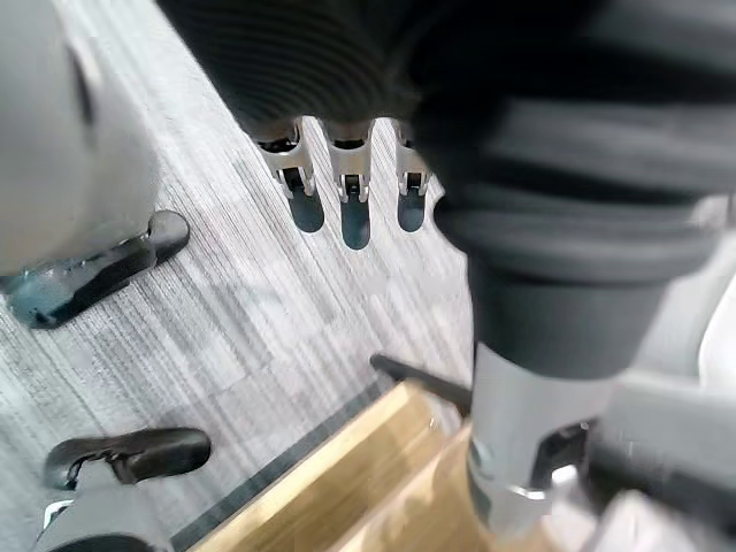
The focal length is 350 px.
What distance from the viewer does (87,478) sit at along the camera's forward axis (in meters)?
0.398

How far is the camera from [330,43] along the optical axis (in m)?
0.057

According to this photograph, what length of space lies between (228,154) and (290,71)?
580 millimetres

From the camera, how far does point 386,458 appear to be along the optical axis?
1.762ft

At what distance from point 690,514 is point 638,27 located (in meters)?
0.304

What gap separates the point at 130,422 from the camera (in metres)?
0.493

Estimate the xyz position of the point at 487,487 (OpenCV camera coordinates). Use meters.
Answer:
(0.025, 0.046, 0.080)

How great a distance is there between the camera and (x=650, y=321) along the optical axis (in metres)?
0.060

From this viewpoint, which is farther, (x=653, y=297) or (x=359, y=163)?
(x=359, y=163)

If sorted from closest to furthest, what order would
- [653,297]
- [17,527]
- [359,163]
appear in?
[653,297]
[359,163]
[17,527]

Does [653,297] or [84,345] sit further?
[84,345]

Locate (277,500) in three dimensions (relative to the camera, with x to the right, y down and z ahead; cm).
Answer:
(-13.9, 29.4, 47.5)

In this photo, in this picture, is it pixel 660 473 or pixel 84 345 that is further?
pixel 84 345

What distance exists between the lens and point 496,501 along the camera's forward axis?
0.081 metres

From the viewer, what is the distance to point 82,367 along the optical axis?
472 mm

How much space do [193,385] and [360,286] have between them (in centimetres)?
32.4

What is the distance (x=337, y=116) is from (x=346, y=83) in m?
0.010

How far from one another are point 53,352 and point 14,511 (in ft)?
0.678

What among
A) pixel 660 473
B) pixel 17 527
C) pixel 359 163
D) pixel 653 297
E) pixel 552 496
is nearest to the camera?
pixel 653 297

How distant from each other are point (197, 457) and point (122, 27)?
2.074 feet

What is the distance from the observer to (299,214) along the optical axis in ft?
0.521

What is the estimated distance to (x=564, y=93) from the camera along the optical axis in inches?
1.75

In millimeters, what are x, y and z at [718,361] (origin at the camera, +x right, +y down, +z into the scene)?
(511, 115, 522)
